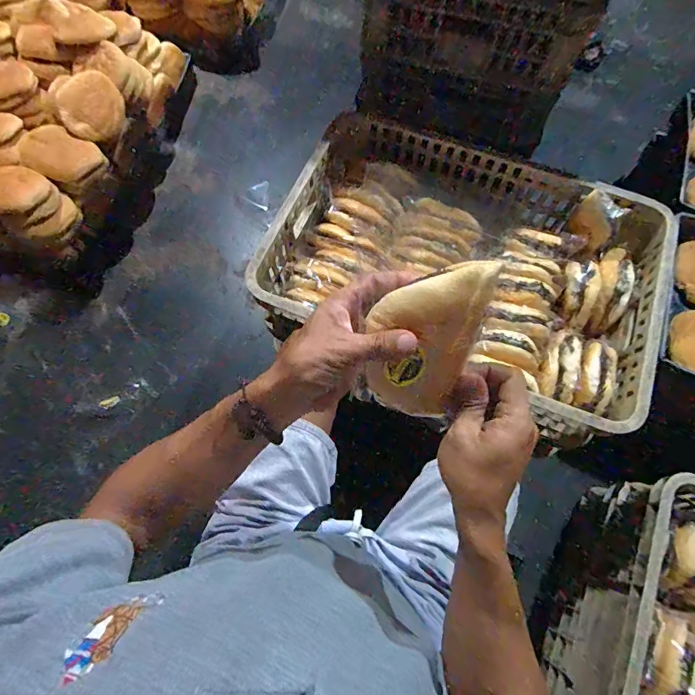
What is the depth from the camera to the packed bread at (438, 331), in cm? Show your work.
Edges: (463, 261), (408, 415)
Real size across the view ~ 12.8 cm
Apparent size = sqrt((463 - 408)**2 + (415 - 261)**2) = 164 px
Focal length ~ 430 px
Distance = focal length * real size / apparent size = 430 * 12.8 / 164 = 33.6 cm
